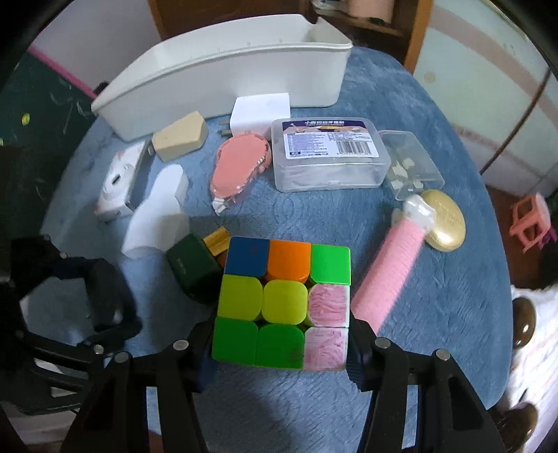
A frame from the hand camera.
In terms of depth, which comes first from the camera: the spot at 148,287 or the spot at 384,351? spot at 384,351
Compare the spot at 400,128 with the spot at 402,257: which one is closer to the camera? spot at 402,257
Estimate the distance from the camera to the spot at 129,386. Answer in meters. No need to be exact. 0.05
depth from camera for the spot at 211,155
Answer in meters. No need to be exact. 0.18
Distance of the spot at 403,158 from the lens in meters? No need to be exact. 0.17
